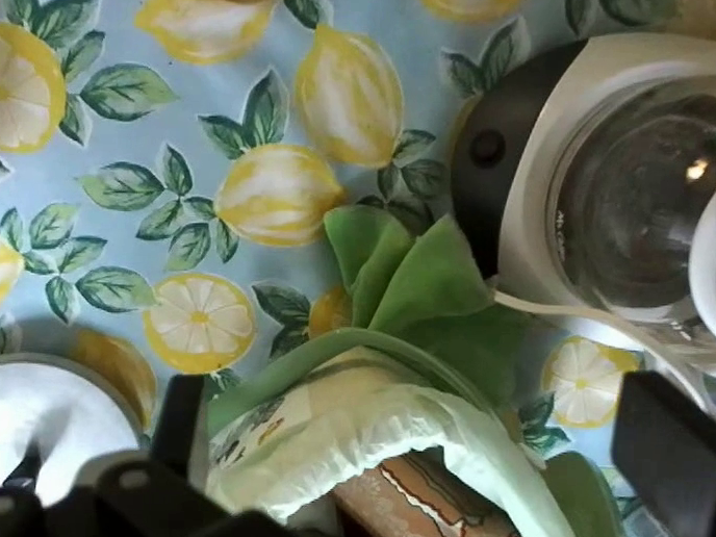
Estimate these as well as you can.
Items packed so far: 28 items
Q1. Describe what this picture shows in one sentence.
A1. A view down onto a table with a light blue lemon-print cloth, holding an appliance with a round glass vessel, a white round object, and a green item containing crinkled plastic and something brown.

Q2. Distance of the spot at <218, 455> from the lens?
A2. 0.46 m.

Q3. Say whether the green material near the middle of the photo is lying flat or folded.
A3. The green material is folded.

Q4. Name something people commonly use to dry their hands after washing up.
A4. A tea towel

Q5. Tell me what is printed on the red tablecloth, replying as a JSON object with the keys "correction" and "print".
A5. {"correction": "The tablecloth is light blue, not red.", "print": "yellow lemons and green leaves"}

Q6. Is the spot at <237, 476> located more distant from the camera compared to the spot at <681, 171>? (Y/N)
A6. N.

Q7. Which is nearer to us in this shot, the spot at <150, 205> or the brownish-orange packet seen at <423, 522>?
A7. The brownish-orange packet seen at <423, 522>.

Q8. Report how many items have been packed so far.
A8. So far, 28 items have been packed.

